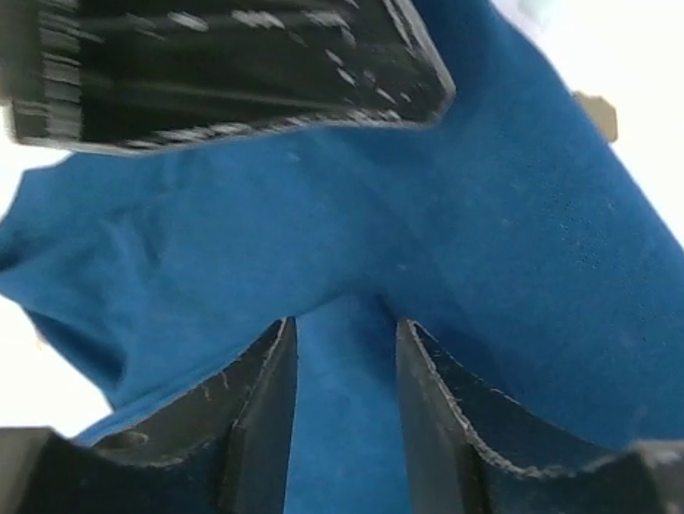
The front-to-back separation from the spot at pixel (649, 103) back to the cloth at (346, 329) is 4 cm.
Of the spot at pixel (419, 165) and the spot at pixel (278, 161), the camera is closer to the spot at pixel (419, 165).
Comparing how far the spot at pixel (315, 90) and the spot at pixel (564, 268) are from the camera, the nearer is the spot at pixel (315, 90).
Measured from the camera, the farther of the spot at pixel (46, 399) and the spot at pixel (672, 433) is the spot at pixel (46, 399).
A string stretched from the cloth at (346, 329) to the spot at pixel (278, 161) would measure 6 cm.
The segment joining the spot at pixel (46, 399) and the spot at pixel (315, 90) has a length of 24 cm.
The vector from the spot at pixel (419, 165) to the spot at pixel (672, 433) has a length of 9 cm.
